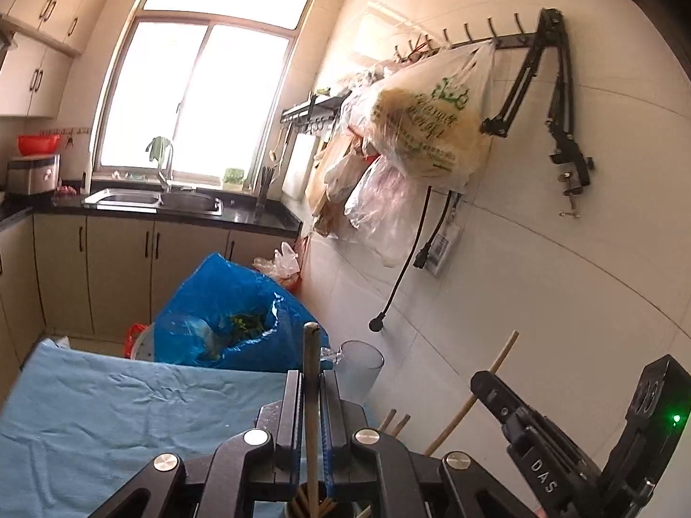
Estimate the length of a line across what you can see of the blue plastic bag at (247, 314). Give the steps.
True size: about 39.7 cm
Edge pixels: (165, 305), (312, 321)
Size in the image = sqrt((312 - 165)^2 + (321 - 305)^2) = 148 px
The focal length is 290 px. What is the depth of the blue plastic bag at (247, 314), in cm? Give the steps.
Depth = focal length * true size / size in the image = 290 * 39.7 / 148 = 77.8 cm
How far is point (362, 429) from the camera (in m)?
0.08
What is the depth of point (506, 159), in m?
0.41
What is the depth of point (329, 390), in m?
0.10
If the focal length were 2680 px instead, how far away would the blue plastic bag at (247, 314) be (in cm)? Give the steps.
Depth = focal length * true size / size in the image = 2680 * 39.7 / 148 = 718.9 cm
